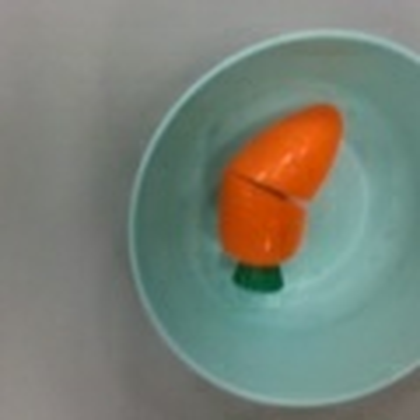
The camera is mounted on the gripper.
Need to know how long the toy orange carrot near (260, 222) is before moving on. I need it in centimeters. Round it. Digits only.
7

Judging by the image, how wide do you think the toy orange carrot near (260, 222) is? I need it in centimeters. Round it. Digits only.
3

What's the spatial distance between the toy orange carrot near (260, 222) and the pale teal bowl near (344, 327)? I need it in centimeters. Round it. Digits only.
6

